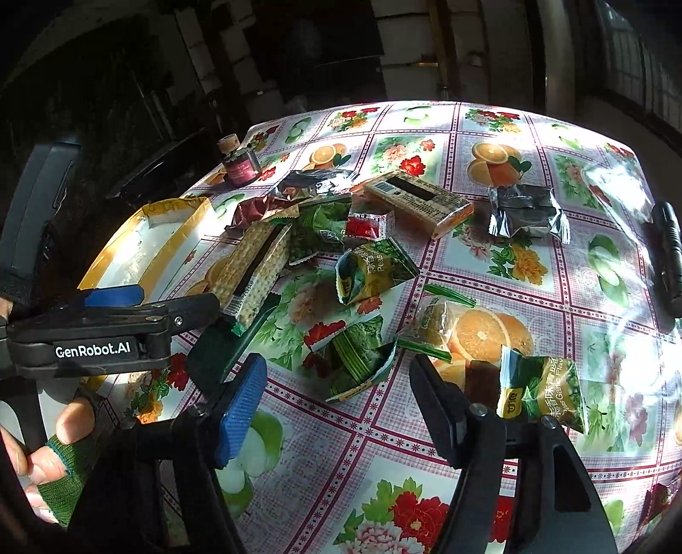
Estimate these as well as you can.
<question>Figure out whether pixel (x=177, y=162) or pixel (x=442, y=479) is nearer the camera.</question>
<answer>Pixel (x=442, y=479).</answer>
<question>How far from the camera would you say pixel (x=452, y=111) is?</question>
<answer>12.5 inches.</answer>
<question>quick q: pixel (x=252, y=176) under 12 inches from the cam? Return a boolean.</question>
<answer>False</answer>
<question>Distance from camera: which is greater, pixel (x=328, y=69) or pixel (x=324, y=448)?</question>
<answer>Pixel (x=328, y=69).</answer>
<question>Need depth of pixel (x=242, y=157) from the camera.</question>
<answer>14.4 inches.</answer>
